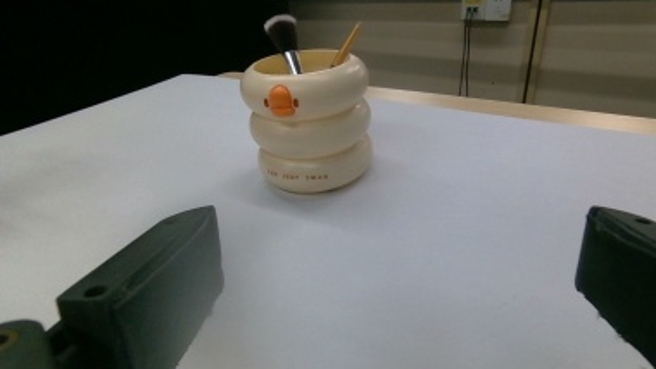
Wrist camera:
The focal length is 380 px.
(1) Exceeds 0.05m in width: the holder at pixel (308, 119)?
Options: No | Yes
Solution: Yes
(2) Looking at this photo, what's the depth of the dark-headed brush at pixel (280, 33)?
Options: 0.515m | 0.842m | 0.315m
Solution: 0.315m
(3) How far into the scene is the holder at pixel (308, 119), counting from the camera?
Options: 0.128m | 0.276m | 0.187m | 0.405m
Solution: 0.276m
